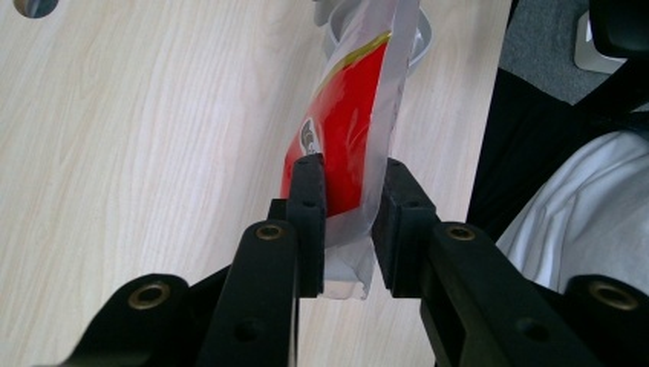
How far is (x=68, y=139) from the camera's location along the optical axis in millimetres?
349

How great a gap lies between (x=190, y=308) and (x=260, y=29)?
1.194 ft

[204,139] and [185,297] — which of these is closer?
[185,297]

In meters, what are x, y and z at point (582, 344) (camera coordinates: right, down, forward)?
(0.037, 0.023, 0.047)

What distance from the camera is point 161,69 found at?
359mm

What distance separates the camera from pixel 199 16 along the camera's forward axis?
366 mm

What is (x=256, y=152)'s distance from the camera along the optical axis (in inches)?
13.89

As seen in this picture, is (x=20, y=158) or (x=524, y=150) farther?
(x=524, y=150)

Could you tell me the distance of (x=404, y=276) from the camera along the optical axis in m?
0.089

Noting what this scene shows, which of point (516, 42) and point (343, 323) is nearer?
point (343, 323)

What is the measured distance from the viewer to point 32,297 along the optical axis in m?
0.332

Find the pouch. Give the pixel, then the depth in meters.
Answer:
(348,130), 0.098 meters

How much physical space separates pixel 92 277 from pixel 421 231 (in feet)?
1.219

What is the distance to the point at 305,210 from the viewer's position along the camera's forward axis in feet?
0.271

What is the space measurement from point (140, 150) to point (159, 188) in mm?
47

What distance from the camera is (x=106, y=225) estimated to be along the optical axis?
341 millimetres

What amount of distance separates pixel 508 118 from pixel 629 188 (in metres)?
0.152

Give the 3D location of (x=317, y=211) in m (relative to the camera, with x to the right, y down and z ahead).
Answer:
(-0.002, 0.007, 0.083)
